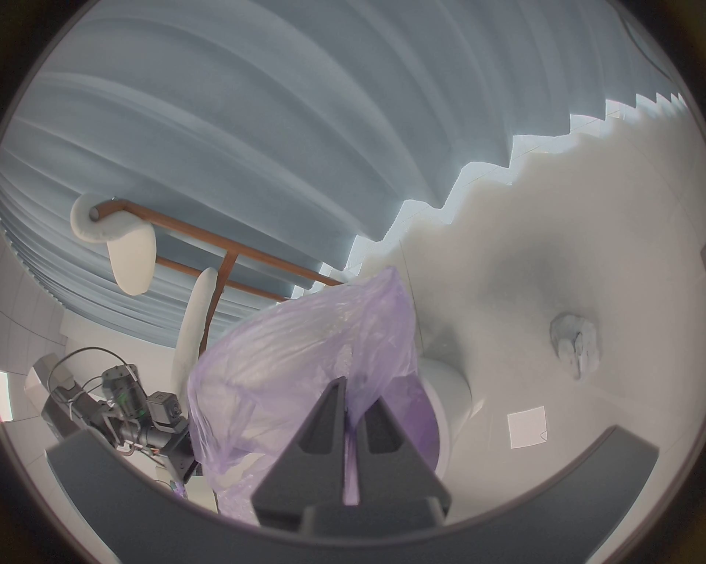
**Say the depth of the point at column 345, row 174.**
41.3 centimeters

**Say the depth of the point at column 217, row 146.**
32.5 centimeters

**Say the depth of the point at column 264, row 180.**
43.5 centimeters

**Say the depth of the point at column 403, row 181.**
44.0 centimeters

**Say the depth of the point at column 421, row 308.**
45.5 centimeters

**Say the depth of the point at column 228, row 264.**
42.2 centimeters

